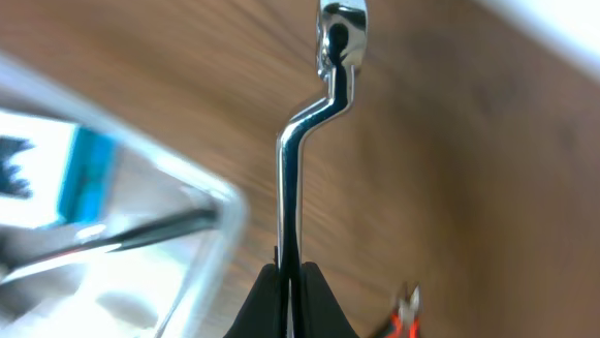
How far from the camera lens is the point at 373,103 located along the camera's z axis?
32.2cm

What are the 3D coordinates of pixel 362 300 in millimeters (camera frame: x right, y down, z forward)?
(57, 120, 309)

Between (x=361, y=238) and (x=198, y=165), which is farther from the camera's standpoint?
(x=361, y=238)

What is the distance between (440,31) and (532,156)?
15.8 centimetres

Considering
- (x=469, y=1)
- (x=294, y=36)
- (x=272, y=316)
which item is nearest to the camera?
(x=272, y=316)

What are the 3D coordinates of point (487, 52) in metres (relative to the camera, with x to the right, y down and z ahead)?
(0.191, -0.119, 0.346)

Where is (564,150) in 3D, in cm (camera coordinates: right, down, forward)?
(27.3, -1.9, 35.4)

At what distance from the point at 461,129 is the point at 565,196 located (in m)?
0.132

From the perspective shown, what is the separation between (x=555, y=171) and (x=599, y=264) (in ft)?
0.344

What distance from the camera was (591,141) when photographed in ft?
1.182

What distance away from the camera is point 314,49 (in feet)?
1.037

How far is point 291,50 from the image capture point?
12.29 inches

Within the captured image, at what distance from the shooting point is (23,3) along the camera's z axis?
0.274m

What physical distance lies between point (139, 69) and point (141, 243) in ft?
0.494

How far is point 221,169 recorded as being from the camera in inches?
11.59

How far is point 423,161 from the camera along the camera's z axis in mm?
328

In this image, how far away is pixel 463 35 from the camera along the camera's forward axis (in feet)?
1.124

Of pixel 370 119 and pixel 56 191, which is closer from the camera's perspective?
pixel 56 191

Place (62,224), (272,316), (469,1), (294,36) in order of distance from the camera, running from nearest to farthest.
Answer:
1. (272,316)
2. (62,224)
3. (294,36)
4. (469,1)

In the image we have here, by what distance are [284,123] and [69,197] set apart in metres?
0.185

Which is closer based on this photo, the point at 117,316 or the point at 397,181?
the point at 117,316

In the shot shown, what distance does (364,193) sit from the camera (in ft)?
1.034

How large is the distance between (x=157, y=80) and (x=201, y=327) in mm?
218
